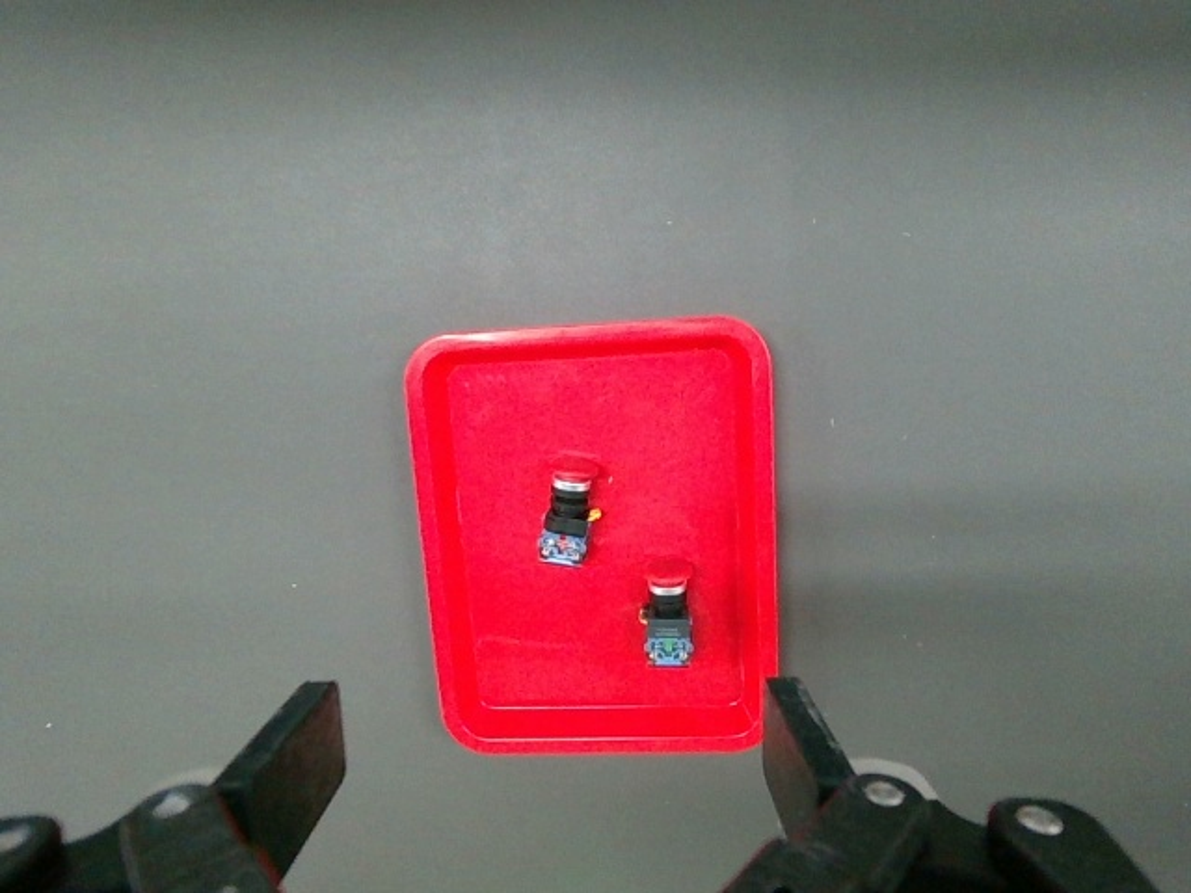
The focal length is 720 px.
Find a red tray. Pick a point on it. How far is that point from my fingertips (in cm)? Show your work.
Where the fingertips would meet: at (555, 727), depth ≈ 16.4 cm
Red tray: at (663, 400), depth ≈ 53.7 cm
Forward = object depth − fingertip depth = 53.7 − 16.4 = 37.3 cm
Right of the fingertips ≈ 5.7 cm
Down from the fingertips ≈ -10.2 cm
Distance = √(forward² + right² + down²) = √(37.3² + 5.7² + (-10.2)²) = 39.1 cm
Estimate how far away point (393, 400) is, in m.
0.558
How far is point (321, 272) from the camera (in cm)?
54.5
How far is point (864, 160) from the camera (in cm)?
49.8
